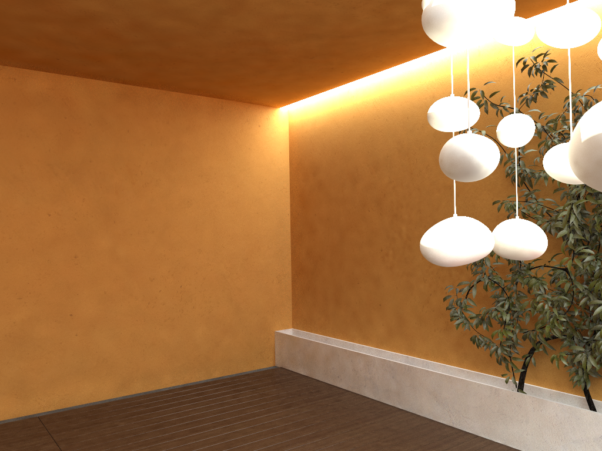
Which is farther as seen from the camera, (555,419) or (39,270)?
(39,270)

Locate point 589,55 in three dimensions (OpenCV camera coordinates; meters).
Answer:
(1.90, -1.12, 3.43)

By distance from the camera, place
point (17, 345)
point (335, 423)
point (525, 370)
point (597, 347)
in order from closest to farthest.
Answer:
point (597, 347) < point (525, 370) < point (335, 423) < point (17, 345)

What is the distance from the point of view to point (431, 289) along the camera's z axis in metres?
4.50

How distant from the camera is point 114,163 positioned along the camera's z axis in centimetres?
497

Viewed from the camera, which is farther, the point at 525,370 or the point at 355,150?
the point at 355,150

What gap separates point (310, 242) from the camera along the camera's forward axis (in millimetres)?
5867

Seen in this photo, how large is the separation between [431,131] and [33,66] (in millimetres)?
3455

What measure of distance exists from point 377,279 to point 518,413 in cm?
180

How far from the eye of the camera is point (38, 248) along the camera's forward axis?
457 centimetres

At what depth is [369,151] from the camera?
510 centimetres

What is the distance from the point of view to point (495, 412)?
3.73 meters

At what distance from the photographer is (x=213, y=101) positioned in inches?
221

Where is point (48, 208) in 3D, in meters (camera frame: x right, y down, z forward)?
(-2.24, -0.15, 4.62)

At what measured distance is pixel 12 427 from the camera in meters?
4.18

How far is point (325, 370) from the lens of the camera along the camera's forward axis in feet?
17.3

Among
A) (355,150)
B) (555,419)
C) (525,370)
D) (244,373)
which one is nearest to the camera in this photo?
(555,419)

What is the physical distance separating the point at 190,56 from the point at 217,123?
137 cm

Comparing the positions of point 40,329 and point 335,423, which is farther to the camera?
point 40,329

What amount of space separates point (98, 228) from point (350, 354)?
265 cm

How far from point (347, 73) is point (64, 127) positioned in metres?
2.62

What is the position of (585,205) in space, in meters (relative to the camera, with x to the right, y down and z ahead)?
(1.89, -0.13, 3.46)

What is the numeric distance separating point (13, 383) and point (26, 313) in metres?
0.59
